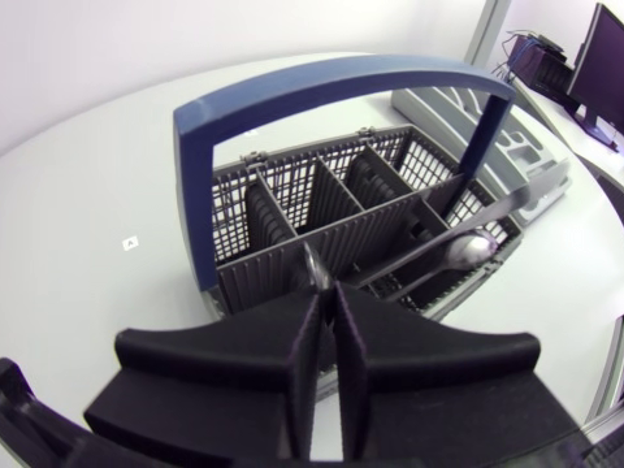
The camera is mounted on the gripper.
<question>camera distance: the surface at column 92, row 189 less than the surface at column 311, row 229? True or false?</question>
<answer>False</answer>
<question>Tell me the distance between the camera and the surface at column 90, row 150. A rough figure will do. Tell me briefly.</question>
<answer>It's roughly 0.35 m from the lens.</answer>
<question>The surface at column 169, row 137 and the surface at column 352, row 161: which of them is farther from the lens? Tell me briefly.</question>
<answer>That's the surface at column 169, row 137.</answer>
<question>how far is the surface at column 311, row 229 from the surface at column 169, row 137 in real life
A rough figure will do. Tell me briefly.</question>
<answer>0.29 m</answer>
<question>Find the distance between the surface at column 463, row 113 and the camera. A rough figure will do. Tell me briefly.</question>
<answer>It's about 0.45 m away.</answer>
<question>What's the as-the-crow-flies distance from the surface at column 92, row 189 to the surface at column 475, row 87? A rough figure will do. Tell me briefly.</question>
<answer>It's about 0.42 m.</answer>
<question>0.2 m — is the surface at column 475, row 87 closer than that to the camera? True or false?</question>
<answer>True</answer>
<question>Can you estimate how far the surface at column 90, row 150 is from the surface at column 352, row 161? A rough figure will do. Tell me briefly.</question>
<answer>approx 0.41 m</answer>
